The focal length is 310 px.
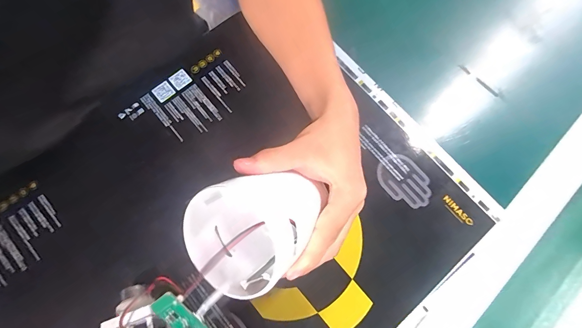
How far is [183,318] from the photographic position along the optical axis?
7.49 inches

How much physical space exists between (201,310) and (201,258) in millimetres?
37

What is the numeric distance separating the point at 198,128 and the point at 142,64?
9.0 centimetres

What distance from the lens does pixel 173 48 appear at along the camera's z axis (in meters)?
0.330

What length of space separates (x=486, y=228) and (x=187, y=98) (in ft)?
1.103

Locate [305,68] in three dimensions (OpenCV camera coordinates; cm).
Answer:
(1.4, -9.1, 29.2)

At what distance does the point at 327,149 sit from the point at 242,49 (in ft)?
0.574

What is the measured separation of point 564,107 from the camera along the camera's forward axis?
13.34 inches

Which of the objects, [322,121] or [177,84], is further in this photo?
[177,84]

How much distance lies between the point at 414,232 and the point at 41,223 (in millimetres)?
382

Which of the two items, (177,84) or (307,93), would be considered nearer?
(307,93)

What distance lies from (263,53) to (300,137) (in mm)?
146

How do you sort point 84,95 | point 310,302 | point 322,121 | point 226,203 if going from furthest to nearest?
1. point 84,95
2. point 310,302
3. point 322,121
4. point 226,203

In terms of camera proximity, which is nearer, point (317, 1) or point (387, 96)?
point (317, 1)

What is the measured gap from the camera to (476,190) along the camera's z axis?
0.315 metres

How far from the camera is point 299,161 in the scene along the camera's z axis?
23.5 centimetres

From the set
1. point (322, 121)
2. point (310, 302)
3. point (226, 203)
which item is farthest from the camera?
point (310, 302)

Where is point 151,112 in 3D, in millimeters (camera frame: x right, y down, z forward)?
(-150, -55, 332)

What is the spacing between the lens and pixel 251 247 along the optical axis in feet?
0.836

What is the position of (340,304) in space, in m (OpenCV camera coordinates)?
(0.046, 0.131, 0.288)

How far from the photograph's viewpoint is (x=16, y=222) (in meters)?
0.299

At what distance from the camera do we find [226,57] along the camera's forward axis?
0.344 metres

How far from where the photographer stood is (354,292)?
290 mm
